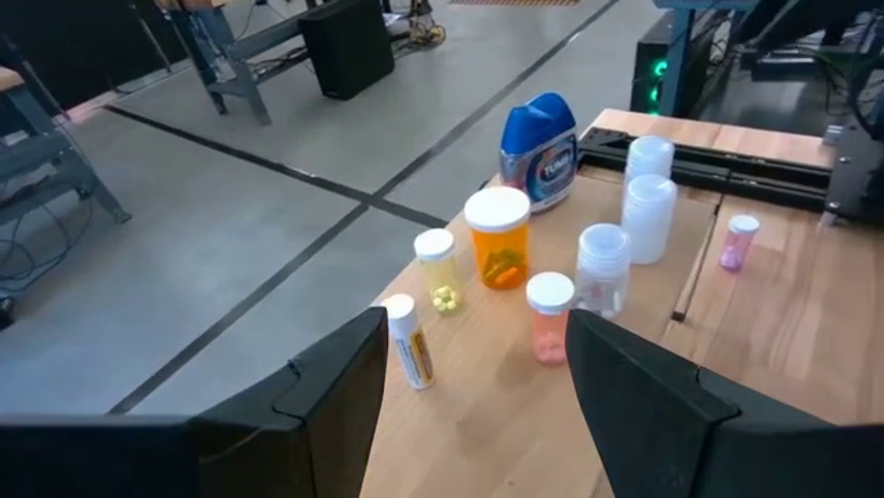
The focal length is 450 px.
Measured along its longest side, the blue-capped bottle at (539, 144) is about 9.4 cm.
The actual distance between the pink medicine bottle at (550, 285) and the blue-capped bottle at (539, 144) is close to 14.5 cm.
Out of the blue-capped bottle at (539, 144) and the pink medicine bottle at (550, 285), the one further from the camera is the blue-capped bottle.
